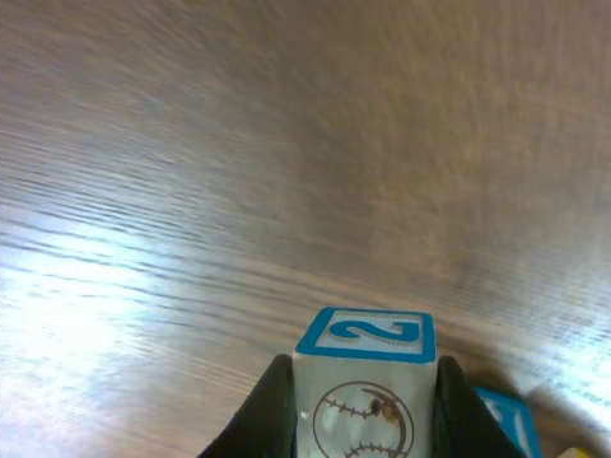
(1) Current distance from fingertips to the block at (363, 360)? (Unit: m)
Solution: 0.014 metres.
